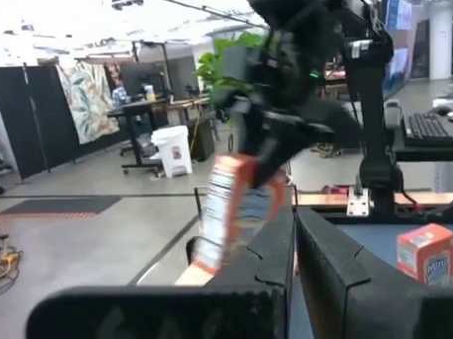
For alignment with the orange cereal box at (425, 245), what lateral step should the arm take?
right 20.9cm

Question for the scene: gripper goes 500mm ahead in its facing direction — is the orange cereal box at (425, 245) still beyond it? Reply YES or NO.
NO

